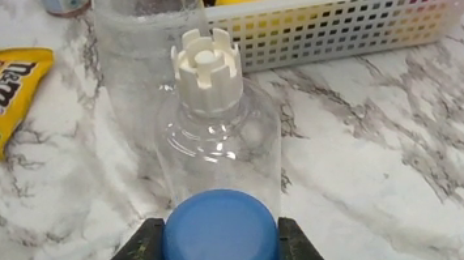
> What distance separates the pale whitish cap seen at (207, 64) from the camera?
About 23.1 centimeters.
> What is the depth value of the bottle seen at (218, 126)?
The depth is 25.1 centimeters.
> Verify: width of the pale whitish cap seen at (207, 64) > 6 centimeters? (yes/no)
no
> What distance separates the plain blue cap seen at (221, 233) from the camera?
Looks like 13.3 centimeters.
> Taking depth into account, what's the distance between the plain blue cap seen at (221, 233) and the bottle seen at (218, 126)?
~12.3 centimeters
